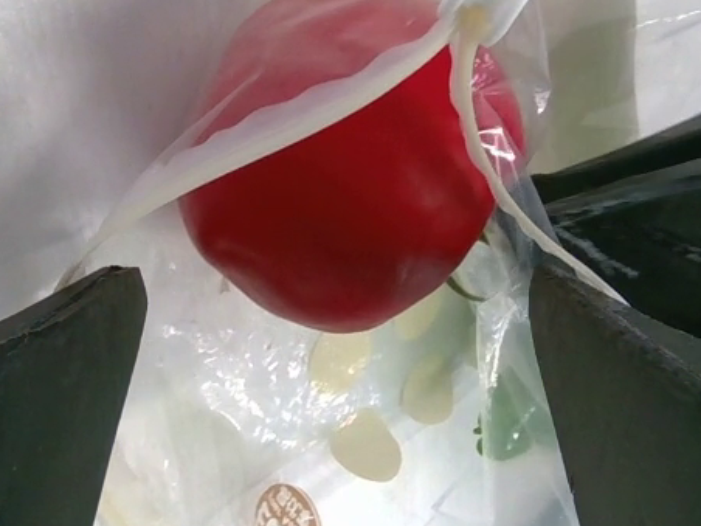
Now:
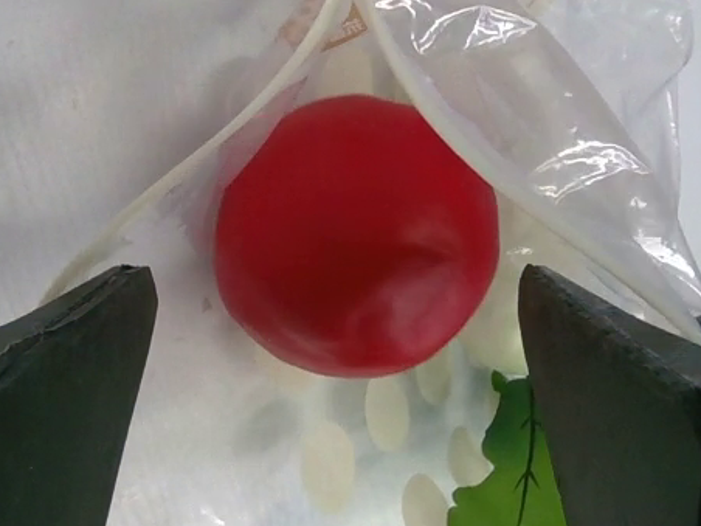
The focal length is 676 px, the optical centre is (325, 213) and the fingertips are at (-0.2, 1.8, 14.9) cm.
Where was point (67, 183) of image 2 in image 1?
[80, 145]
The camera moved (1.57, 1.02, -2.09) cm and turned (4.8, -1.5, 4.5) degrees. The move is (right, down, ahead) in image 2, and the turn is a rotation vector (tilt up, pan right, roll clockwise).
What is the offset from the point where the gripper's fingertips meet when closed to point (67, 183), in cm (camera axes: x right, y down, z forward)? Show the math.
Match in image 1: (80, 145)
Lens distortion: small
Corrected for the turn = (80, 145) rotated by (-4.8, 1.5, -4.5) degrees = (98, 221)
Shift in y = 221 - 183 = 38 px
Pixels from centre = 221 - 213 = 8 px
Depth = (focal length · move down - pixels from centre · move ahead) / shift = (676 · 1.02 - 8 · (-2.09)) / 38 = (689.52 - (-16.72)) / 38 = 706.24 / 38 = 18.6 cm
Right of the camera = (x - centre x) · depth / focal length = (67 - 325) · 18.6 / 676 = -7.1 cm
Down from the camera = (y - centre y) · depth / focal length = (183 - 213) · 18.6 / 676 = -0.8 cm
From the fingertips = (right, down, depth) - fingertips = (-7.1, -0.8, 18.6) - (-0.2, 1.8, 14.9) = (-6.9, -2.6, 3.7) cm
Between the fingers? no
